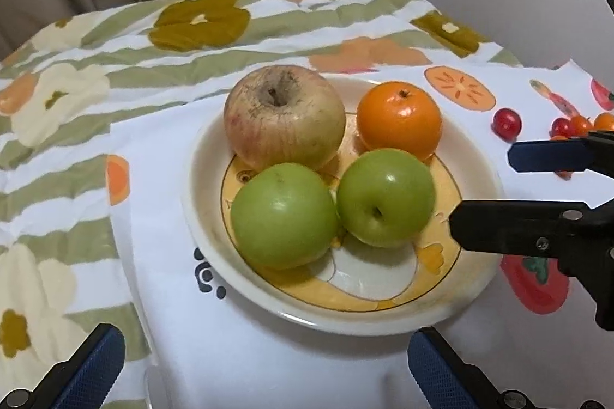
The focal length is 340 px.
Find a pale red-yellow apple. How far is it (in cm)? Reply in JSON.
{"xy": [283, 113], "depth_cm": 16.8}
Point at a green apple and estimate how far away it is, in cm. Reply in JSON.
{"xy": [386, 194], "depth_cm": 15.1}
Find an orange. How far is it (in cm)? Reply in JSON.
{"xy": [398, 115], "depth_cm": 18.6}
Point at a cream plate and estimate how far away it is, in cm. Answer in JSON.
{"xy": [371, 275], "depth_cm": 17.7}
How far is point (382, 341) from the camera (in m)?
0.162
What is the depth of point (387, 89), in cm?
19.3
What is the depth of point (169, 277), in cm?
18.4
